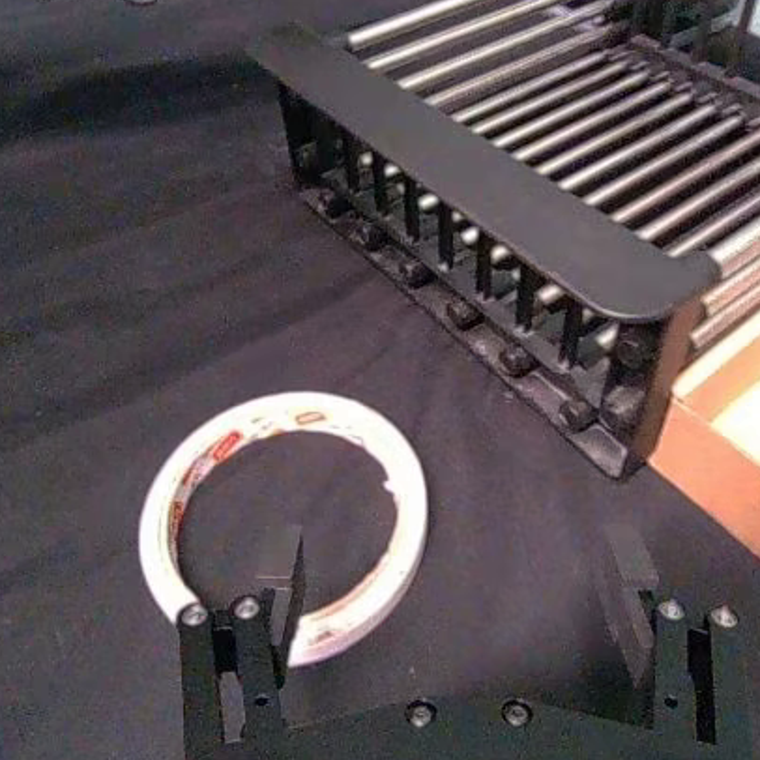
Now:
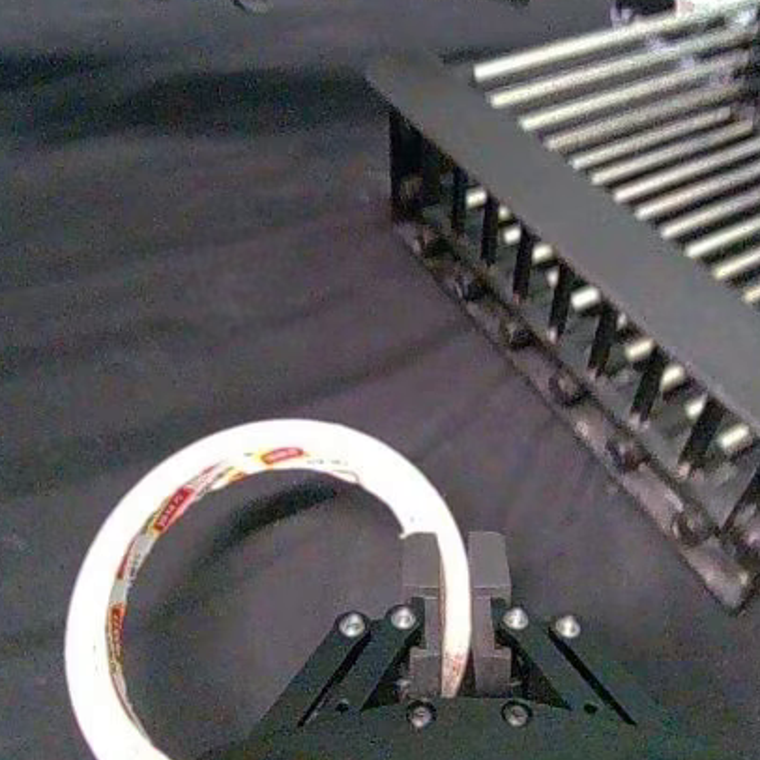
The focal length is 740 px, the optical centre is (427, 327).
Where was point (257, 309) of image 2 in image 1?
[176, 281]
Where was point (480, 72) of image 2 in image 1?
[355, 38]
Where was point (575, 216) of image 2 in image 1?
[436, 150]
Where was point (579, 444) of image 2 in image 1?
[477, 361]
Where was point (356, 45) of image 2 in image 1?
[253, 31]
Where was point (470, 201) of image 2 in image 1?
[363, 161]
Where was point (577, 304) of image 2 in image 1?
[467, 239]
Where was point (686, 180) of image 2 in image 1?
[563, 122]
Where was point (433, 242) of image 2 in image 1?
[334, 202]
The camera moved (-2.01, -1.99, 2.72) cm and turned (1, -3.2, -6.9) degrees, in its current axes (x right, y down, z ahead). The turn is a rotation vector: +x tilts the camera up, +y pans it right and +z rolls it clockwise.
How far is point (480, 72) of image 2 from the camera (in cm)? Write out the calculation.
In image 1: (355, 38)
Lens distortion: small
Corrected for the turn = (355, 38) rotated by (-1, 3.2, 6.9) degrees = (431, 49)
Parallax in x = 431 - 480 = -49 px
Pixels from centre = 431 - 427 = 4 px
Depth = (focal length * move right - pixels from centre * move ahead) / parallax = (740 * (-2.01) - 4 * 2.72) / (-49) = (-1487.4 - 10.88) / (-49) = -1498.28 / (-49) = 30.6 cm
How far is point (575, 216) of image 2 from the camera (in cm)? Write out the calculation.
In image 1: (436, 150)
Lens distortion: small
Corrected for the turn = (436, 150) rotated by (-1, 3.2, 6.9) degrees = (498, 168)
Parallax in x = 498 - 575 = -77 px
Pixels from centre = 498 - 427 = 71 px
Depth = (focal length * move right - pixels from centre * move ahead) / parallax = (740 * (-2.01) - 71 * 2.72) / (-77) = (-1487.4 - 193.12) / (-77) = -1680.52 / (-77) = 21.8 cm
